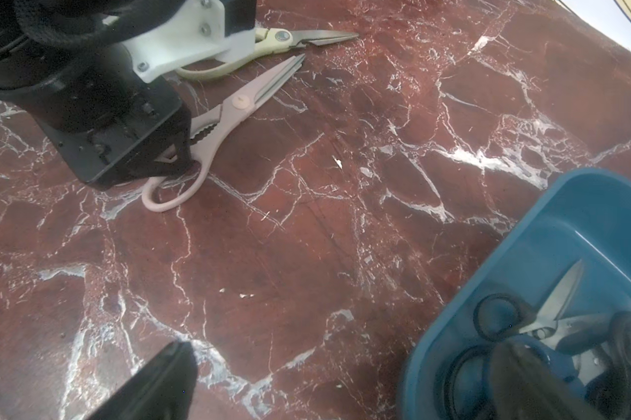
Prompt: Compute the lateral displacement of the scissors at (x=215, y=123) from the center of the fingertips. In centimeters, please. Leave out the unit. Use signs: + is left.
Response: 12

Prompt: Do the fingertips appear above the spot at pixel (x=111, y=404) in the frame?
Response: yes

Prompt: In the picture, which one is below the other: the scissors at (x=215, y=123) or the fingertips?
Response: the fingertips

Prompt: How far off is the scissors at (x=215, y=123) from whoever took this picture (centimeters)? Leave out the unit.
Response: 30

